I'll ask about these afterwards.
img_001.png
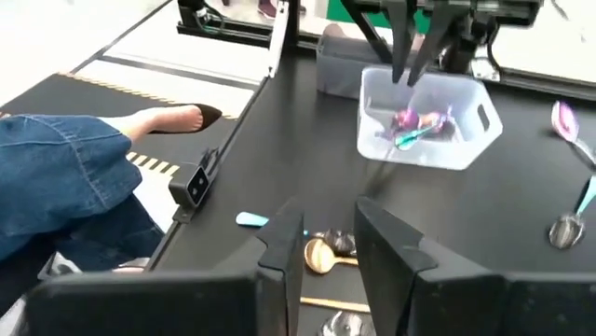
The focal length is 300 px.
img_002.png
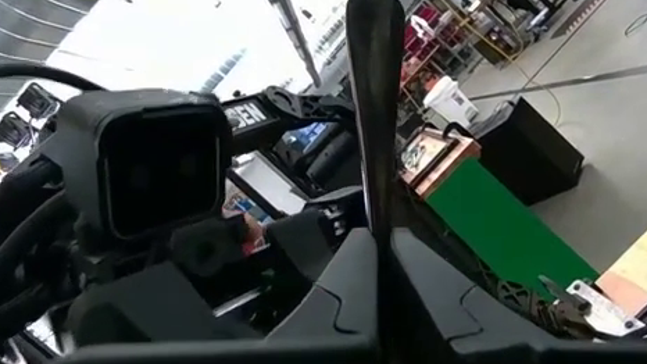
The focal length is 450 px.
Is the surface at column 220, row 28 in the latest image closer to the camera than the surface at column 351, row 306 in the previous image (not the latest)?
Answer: No.
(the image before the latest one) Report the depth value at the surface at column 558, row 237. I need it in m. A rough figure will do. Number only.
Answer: 0.40
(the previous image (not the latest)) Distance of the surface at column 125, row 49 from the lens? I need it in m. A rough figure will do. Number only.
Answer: 2.15
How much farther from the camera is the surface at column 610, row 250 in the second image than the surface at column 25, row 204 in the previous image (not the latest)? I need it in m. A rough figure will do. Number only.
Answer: 1.47
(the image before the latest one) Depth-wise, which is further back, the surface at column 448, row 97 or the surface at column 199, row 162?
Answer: surface at column 448, row 97
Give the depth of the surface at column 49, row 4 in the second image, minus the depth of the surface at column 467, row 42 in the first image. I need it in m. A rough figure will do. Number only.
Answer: 2.15
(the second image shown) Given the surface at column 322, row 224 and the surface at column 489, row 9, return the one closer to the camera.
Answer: surface at column 322, row 224
